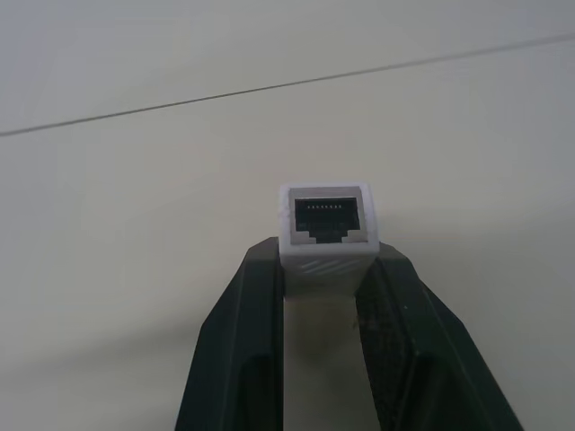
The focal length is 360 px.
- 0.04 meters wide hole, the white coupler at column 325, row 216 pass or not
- Yes
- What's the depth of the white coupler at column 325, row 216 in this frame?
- Approximately 77 millimeters
